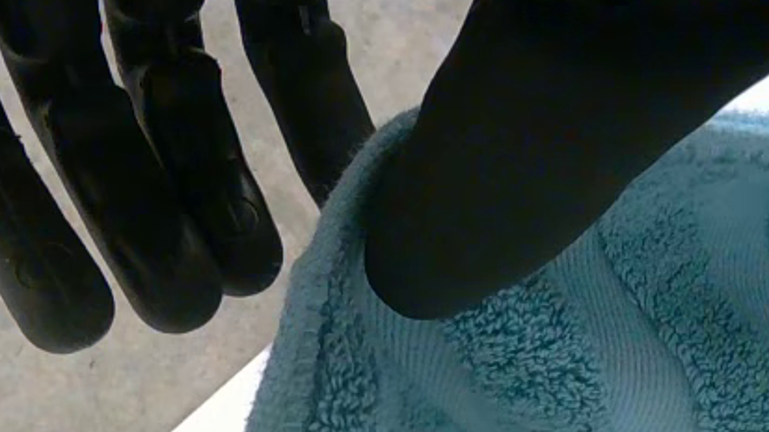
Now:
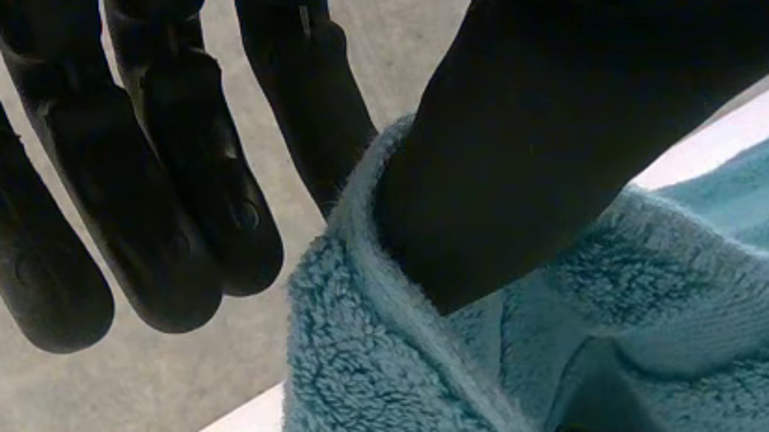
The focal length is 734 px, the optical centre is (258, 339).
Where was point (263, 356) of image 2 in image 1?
[138, 421]
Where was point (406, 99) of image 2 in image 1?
hidden
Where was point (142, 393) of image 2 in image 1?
out of view
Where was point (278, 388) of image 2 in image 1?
out of view
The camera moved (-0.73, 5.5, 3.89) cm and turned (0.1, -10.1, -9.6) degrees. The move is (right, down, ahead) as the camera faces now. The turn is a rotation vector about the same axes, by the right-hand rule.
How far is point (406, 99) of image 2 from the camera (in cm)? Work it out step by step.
Match in image 1: hidden, so can't triangulate
Depth by eye ~ 67.0 cm
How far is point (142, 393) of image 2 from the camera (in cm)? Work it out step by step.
Match in image 1: out of view, so can't triangulate
Depth by eye ~ 65.4 cm
